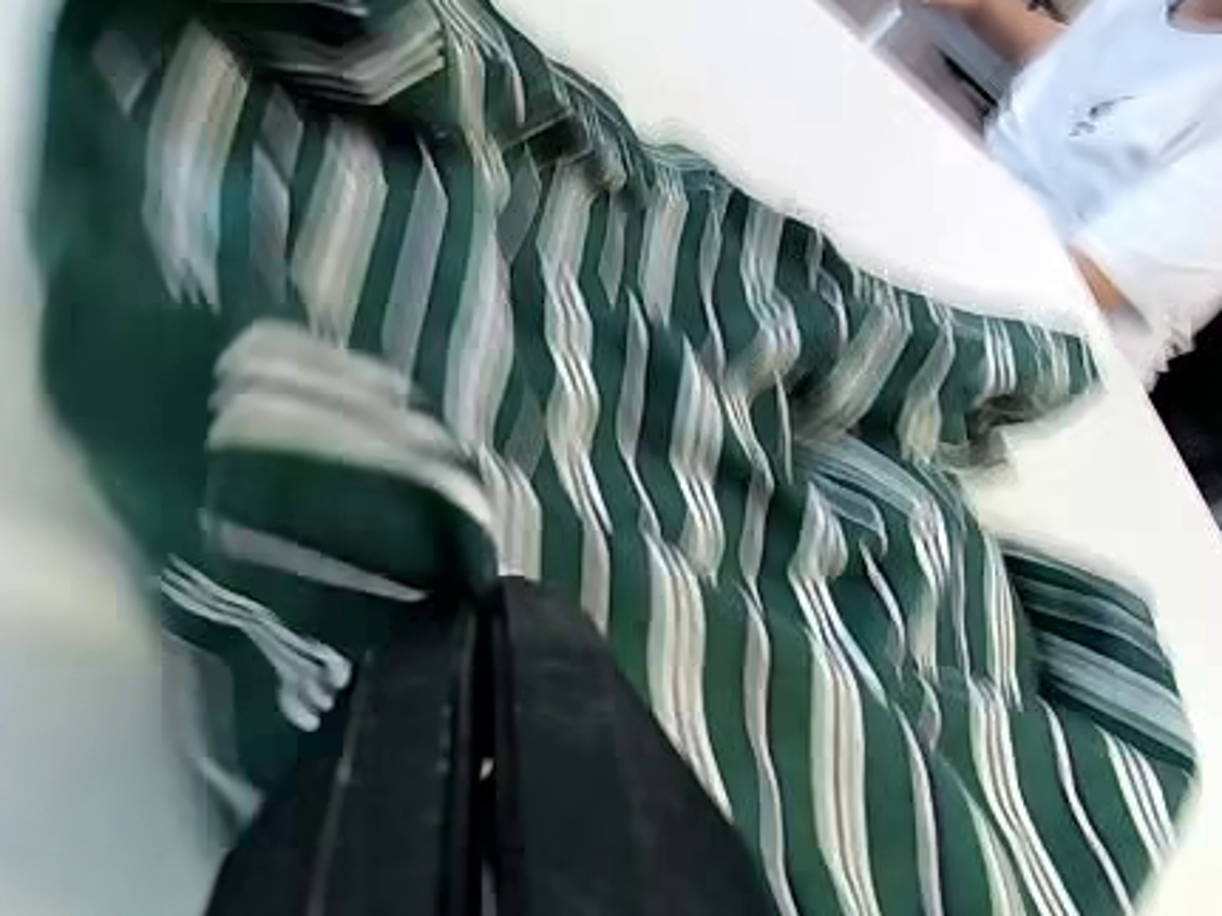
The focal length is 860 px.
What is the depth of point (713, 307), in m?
0.27
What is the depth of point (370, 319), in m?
0.18
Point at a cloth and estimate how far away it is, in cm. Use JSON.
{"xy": [401, 333], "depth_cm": 18.1}
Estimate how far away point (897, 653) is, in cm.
21.7
